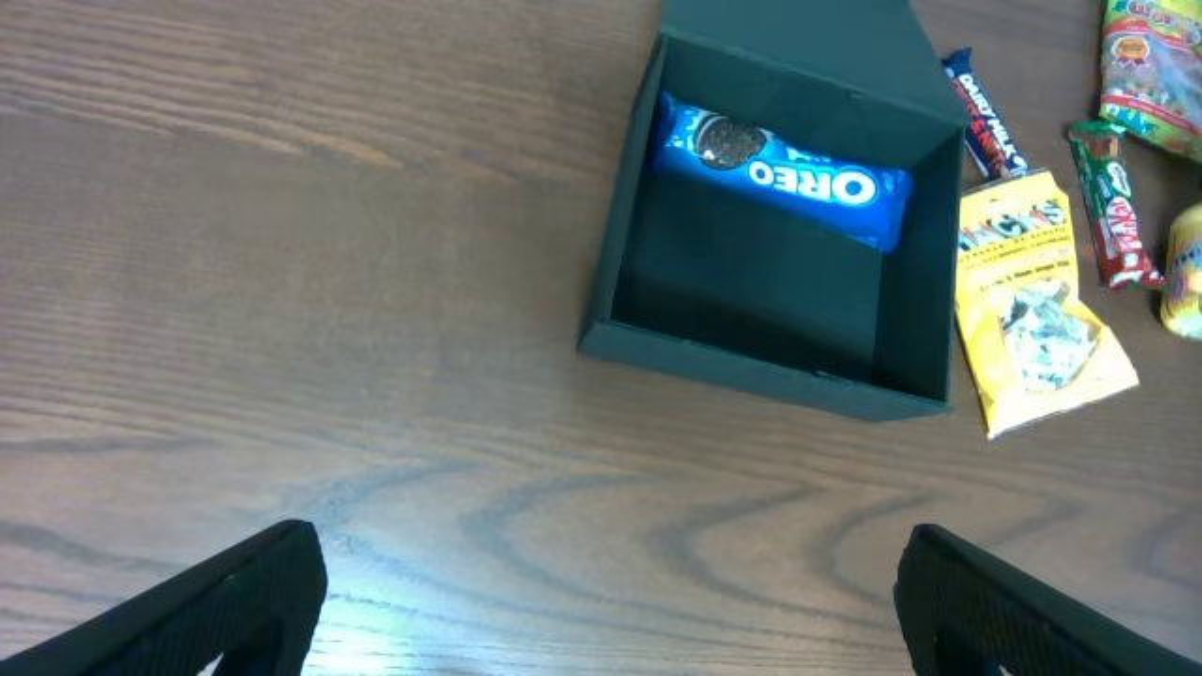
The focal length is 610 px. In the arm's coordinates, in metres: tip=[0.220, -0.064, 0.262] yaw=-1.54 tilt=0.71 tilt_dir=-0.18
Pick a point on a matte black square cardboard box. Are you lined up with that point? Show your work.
Matte black square cardboard box: pixel (748, 303)
Where the gripper would land, going straight down: (518, 504)
Gap right in the picture: about 0.146 m
Gap up in the picture: about 0.130 m
Picture right, in the arm's axes = (cos(yaw), sin(yaw)) = (cos(-1.54), sin(-1.54)) = (0.031, -1.000)
Picture up, in the arm's axes = (-sin(yaw), cos(yaw)) = (1.000, 0.031)
Move = gap right * picture right + gap up * picture up = 0.146 * (0.031, -1.000) + 0.130 * (1.000, 0.031) = (0.135, -0.142) m
New position = tip + move = (0.220, -0.064) + (0.135, -0.142) = (0.355, -0.206) m
Distance to move = sqrt(0.135^2 + (-0.142)^2) = 0.196 m
Lined up (within 0.02 m)? 0.196 >= 0.02, so no
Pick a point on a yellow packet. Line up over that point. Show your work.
Yellow packet: pixel (1048, 363)
Where the gripper would land, going straight down: (518, 504)
Gap right in the picture: about 0.341 m
Gap up in the picture: about 0.091 m
Picture right, in the arm's axes = (cos(yaw), sin(yaw)) = (cos(-1.54), sin(-1.54)) = (0.031, -1.000)
Picture up, in the arm's axes = (-sin(yaw), cos(yaw)) = (1.000, 0.031)
Move = gap right * picture right + gap up * picture up = 0.341 * (0.031, -1.000) + 0.091 * (1.000, 0.031) = (0.102, -0.338) m
New position = tip + move = (0.220, -0.064) + (0.102, -0.338) = (0.322, -0.402) m
Distance to move = sqrt(0.102^2 + (-0.338)^2) = 0.353 m
Lined up to begin with (within 0.02 m)? 0.353 >= 0.02, so no
